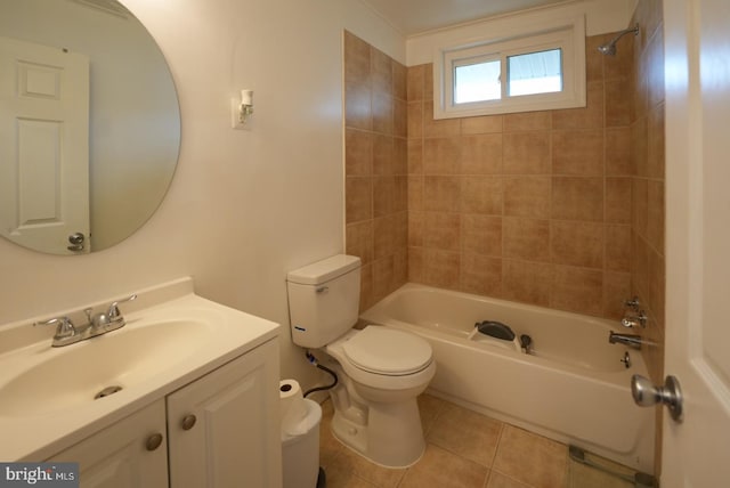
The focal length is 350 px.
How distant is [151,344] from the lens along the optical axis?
107 cm

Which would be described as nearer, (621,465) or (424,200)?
(621,465)

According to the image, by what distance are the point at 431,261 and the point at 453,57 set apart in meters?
1.56

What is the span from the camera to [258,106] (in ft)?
5.08

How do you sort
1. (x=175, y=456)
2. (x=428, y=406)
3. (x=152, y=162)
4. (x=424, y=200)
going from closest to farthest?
(x=175, y=456)
(x=152, y=162)
(x=428, y=406)
(x=424, y=200)

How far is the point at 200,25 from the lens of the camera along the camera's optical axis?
1298mm

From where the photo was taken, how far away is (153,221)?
122 centimetres

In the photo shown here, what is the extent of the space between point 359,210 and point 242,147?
93 cm

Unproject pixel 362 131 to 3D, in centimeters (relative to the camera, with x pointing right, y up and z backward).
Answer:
(-2, 72, -222)

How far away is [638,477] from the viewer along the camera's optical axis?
1487 millimetres

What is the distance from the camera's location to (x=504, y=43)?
2426mm

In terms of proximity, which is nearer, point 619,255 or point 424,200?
point 619,255

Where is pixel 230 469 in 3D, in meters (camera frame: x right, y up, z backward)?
(-0.36, -0.60, -0.92)

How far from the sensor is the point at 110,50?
1086mm

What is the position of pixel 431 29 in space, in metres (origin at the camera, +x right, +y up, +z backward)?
(0.49, 1.59, -2.56)

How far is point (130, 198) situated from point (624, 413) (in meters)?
2.17

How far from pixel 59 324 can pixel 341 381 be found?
127 centimetres

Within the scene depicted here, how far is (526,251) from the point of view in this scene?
2457 mm

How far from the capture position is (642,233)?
5.67 feet

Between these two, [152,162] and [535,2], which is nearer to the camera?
[152,162]

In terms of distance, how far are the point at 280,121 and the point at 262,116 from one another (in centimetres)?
10

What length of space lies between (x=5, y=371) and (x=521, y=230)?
2.59 m

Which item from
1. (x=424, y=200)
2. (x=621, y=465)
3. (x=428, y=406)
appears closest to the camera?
(x=621, y=465)
